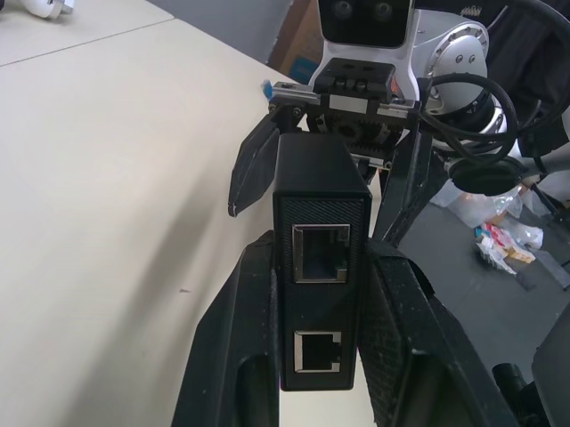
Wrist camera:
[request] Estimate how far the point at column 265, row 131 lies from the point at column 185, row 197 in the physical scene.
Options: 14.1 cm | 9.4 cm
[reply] 14.1 cm
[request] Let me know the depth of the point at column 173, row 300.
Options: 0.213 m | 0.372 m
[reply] 0.213 m
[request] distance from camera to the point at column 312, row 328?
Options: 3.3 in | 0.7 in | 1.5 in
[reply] 3.3 in
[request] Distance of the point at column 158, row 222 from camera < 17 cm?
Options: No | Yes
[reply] No
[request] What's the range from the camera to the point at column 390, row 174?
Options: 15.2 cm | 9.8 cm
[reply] 15.2 cm
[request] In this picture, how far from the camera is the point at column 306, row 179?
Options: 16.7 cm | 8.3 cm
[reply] 8.3 cm
